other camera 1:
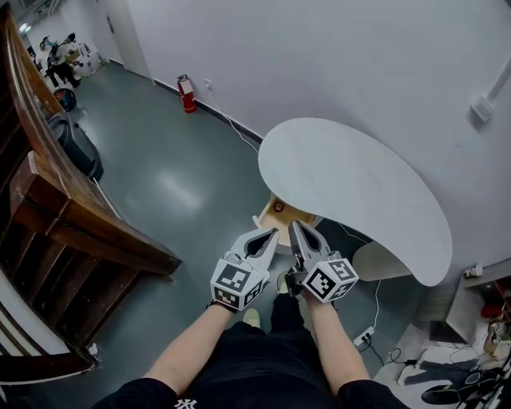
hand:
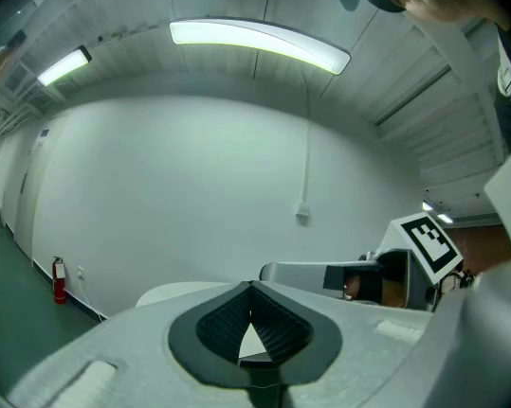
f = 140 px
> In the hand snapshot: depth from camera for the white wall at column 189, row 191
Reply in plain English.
Somewhere near 95.9 centimetres.
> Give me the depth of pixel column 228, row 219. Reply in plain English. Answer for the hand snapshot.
Roughly 95.9 centimetres from the viewpoint.
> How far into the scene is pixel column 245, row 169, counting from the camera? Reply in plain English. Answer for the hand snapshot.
Maybe 104.3 centimetres.
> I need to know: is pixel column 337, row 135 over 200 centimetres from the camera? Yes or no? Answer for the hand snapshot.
No.
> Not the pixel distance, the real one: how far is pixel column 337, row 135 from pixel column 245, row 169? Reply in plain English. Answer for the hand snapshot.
roughly 99.2 centimetres
